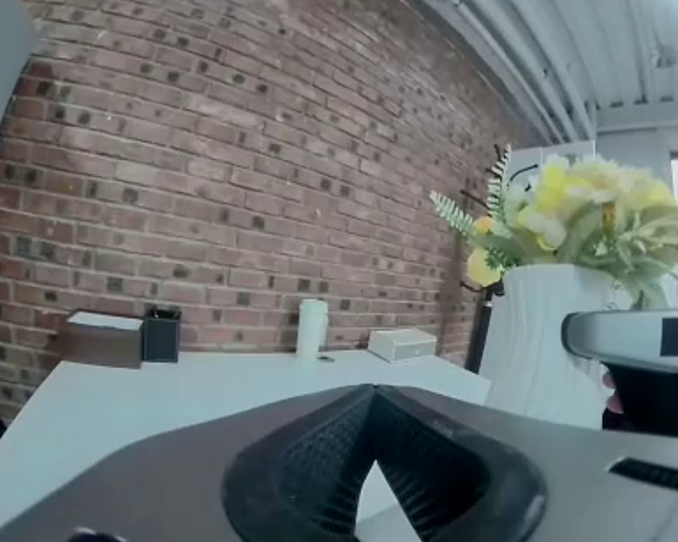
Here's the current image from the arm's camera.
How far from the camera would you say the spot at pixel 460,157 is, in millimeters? Around 1233 millimeters.
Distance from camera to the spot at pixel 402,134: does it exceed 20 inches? Yes.
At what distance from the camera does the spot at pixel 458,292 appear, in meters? Around 1.353 meters.
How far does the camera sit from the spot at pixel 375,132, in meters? Around 0.949 meters.
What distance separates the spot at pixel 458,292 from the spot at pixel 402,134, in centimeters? Around 86.8 centimeters.
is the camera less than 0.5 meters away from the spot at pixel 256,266 No.
